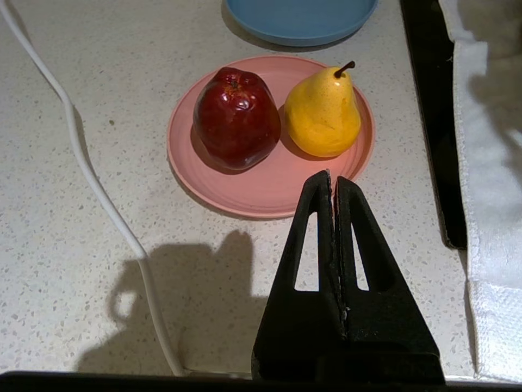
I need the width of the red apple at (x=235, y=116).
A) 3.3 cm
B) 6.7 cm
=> B
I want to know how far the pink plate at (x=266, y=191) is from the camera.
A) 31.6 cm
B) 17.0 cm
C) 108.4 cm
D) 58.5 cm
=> A
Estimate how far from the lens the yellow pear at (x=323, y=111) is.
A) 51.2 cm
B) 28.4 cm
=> B
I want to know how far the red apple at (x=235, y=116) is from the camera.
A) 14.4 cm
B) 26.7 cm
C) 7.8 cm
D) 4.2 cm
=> B
